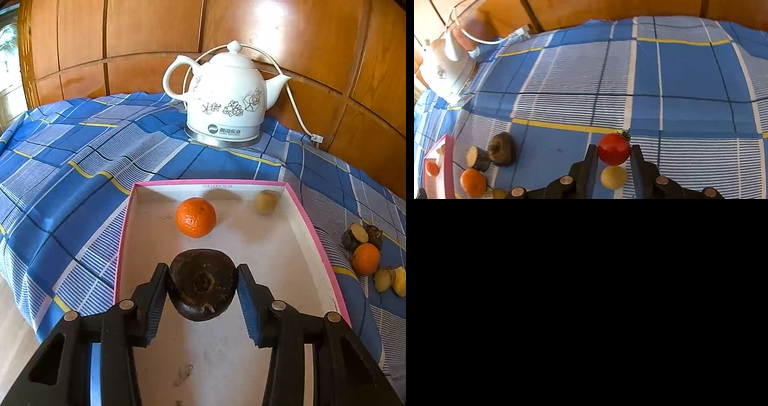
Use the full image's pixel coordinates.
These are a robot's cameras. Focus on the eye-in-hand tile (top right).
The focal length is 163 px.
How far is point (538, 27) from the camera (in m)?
0.34
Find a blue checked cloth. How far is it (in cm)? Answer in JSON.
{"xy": [696, 69], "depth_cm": 20.0}
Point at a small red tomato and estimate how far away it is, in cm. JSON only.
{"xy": [614, 149], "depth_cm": 11.9}
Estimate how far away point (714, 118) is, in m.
0.16
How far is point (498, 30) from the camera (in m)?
0.34
